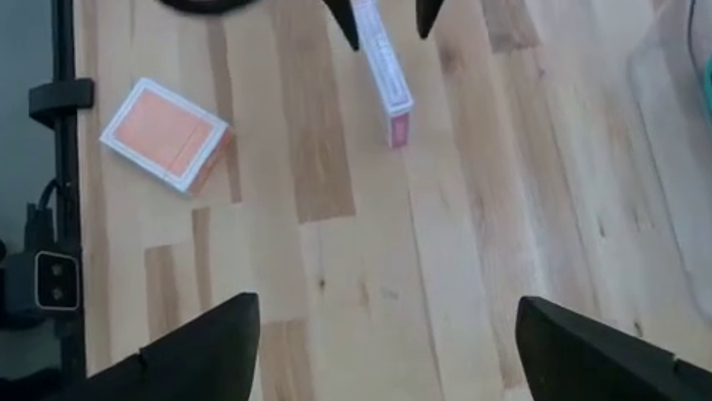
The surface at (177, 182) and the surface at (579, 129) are 0.322 m apart.
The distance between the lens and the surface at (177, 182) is 0.392 m.
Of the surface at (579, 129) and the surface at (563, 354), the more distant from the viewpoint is the surface at (579, 129).
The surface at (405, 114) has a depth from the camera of 0.349 m.
